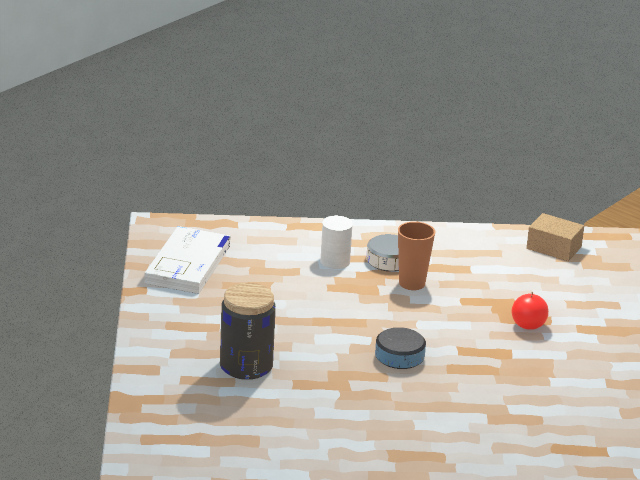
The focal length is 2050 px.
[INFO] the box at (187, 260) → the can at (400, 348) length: 47 cm.
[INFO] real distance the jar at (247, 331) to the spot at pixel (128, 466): 32 cm.
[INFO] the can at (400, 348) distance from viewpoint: 346 cm.
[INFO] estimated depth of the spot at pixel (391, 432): 331 cm.
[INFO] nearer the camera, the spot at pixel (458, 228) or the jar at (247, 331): The jar at (247, 331).
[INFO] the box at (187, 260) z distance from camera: 370 cm.
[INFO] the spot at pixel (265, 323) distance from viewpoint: 337 cm.
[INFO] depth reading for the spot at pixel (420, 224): 369 cm.
